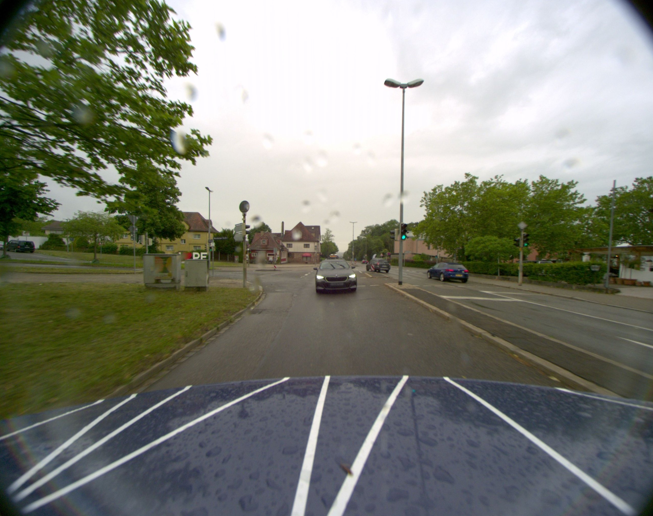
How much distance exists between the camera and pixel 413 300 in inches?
330

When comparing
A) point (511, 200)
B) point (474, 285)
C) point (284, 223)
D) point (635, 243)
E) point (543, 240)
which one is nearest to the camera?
point (474, 285)

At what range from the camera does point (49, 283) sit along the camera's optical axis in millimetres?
10822

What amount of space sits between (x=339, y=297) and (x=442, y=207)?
24531 mm

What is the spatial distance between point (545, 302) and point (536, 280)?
718 cm

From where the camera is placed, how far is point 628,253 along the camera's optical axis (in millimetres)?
14588

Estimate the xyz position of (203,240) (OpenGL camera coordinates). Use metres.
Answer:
(-27.92, 3.80, -52.60)

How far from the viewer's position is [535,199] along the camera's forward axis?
26259 mm

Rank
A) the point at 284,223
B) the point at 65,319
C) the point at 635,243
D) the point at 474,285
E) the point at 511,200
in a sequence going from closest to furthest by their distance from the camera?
the point at 65,319, the point at 474,285, the point at 511,200, the point at 635,243, the point at 284,223

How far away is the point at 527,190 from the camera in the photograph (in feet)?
90.8

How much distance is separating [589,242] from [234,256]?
53.9m

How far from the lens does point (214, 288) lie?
1187 centimetres

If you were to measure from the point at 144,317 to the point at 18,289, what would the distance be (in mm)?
6581

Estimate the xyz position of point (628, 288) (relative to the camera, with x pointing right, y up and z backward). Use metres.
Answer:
(17.56, -1.80, -13.31)

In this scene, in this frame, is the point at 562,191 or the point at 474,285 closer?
the point at 474,285

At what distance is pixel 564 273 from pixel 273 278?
18.7 m

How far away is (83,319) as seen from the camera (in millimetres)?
5217

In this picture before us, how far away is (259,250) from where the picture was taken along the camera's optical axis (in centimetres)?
5280

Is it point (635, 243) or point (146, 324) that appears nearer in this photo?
point (146, 324)

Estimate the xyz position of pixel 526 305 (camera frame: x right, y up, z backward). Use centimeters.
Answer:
(776, -185, -891)

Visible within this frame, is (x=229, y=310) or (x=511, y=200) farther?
(x=511, y=200)

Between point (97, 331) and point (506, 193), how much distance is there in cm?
3246

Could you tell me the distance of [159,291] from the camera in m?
8.78
